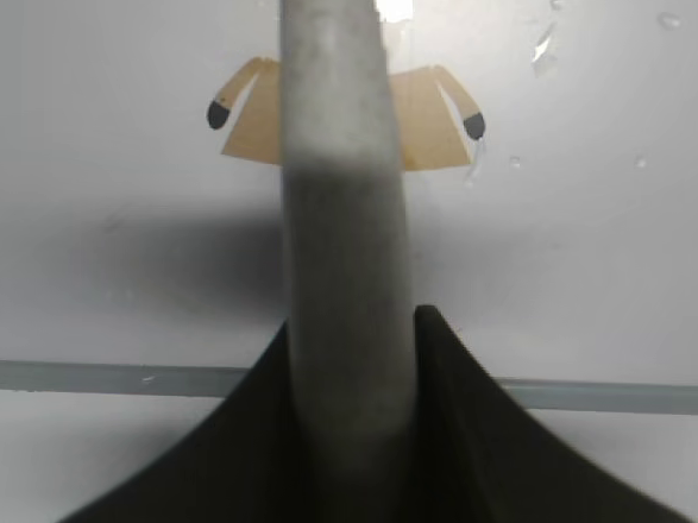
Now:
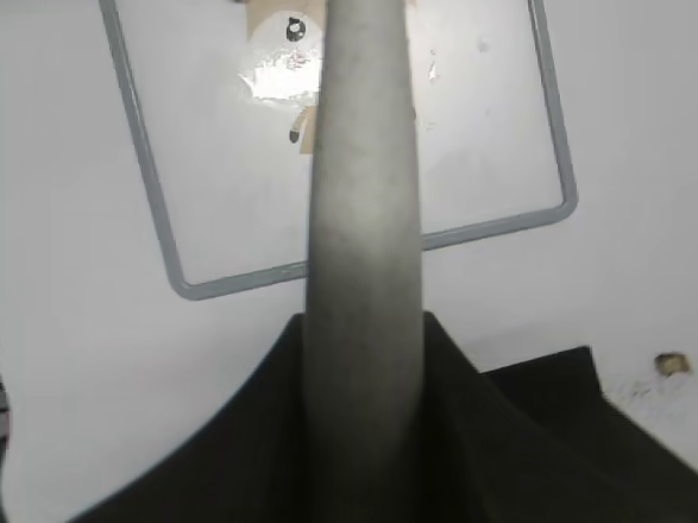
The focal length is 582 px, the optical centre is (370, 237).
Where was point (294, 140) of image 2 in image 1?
[217, 124]
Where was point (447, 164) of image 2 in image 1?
[520, 250]
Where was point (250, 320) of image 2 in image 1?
[68, 442]
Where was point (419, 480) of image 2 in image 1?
on the gripper
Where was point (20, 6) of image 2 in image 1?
out of view
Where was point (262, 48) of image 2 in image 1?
out of view
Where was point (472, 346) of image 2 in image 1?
out of view
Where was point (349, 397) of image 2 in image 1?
moved
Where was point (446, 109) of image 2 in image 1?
[549, 137]
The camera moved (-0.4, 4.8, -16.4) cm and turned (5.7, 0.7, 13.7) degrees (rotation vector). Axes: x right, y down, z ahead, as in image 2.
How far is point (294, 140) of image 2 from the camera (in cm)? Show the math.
In image 1: (217, 124)
Lens distortion: small
Without the rotation = (217, 124) rotated by (-5.7, -0.7, -13.7) degrees = (196, 222)
Shift in x = 196 − 294 = -98 px
Pixels from centre = 196 − 370 = -174 px
Depth = (focal length × move right − pixels from centre × move ahead) ÷ shift = (582 × (-0.4) − (-174) × (-16.4)) ÷ (-98) = (-232.8 − 2853.6) ÷ (-98) = -3086.4 ÷ (-98) = 31.5 cm
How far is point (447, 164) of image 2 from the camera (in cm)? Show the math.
In image 1: (520, 250)
Lens distortion: small
Without the rotation = (520, 250) rotated by (-5.7, -0.7, -13.7) degrees = (519, 272)
Shift in y = 272 − 164 = 108 px
Pixels from centre = 272 − 237 = 35 px
Depth = (focal length × move down − pixels from centre × move ahead) ÷ shift = (582 × 4.8 − 35 × (-16.4)) ÷ 108 = (2793.6 − (-574)) ÷ 108 = 3367.6 ÷ 108 = 31.2 cm
